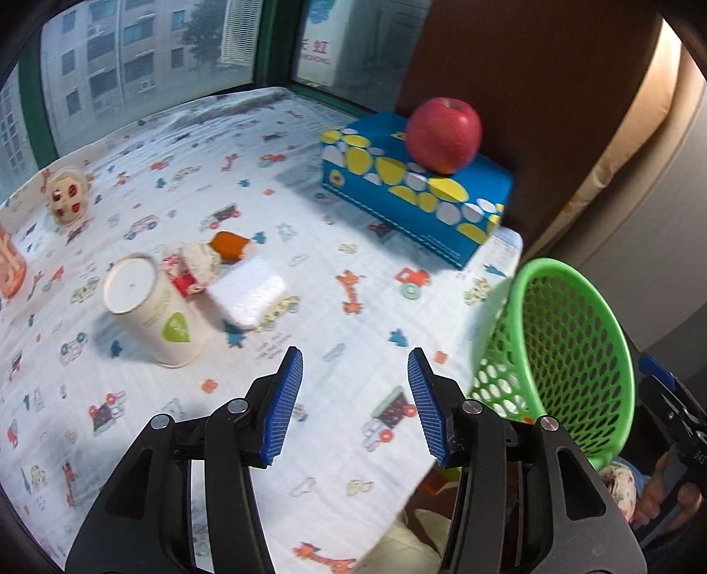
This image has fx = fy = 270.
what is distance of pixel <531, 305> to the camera approx. 14 inches
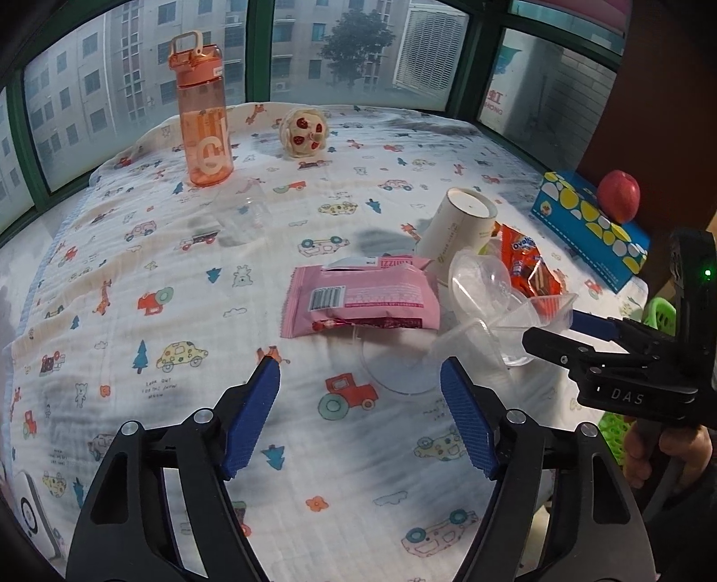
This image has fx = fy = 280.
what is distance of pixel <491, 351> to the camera approx. 8 inches
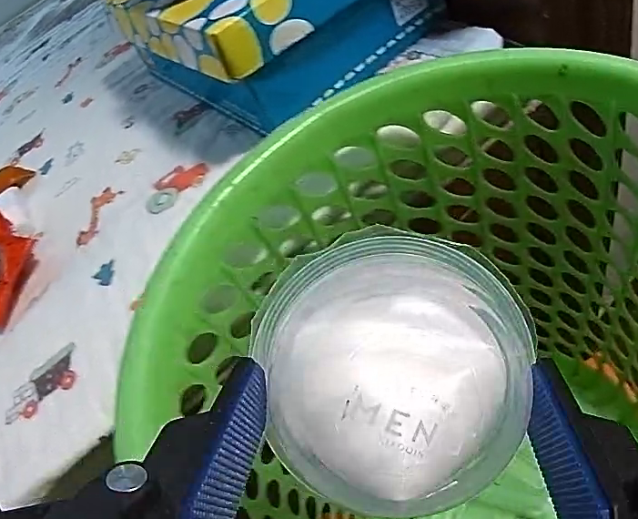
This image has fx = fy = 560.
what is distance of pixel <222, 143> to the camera approx. 14 inches
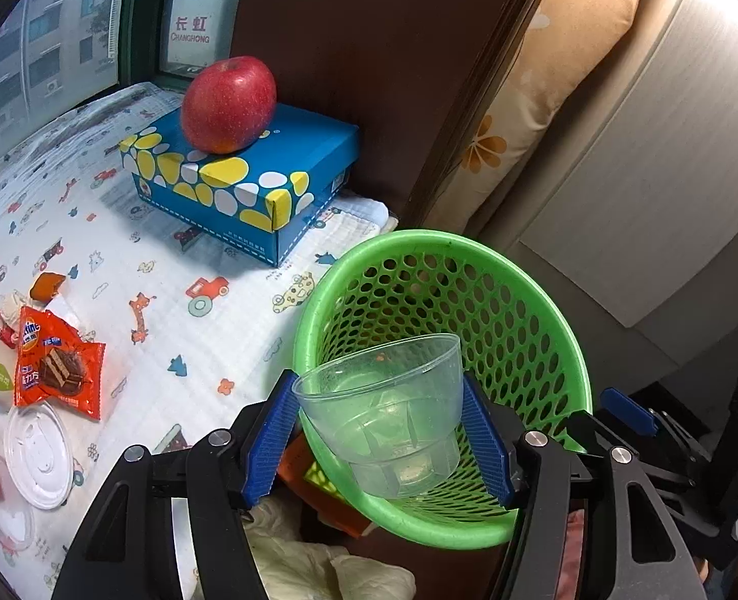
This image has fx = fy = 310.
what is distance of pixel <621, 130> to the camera approx. 12 inches
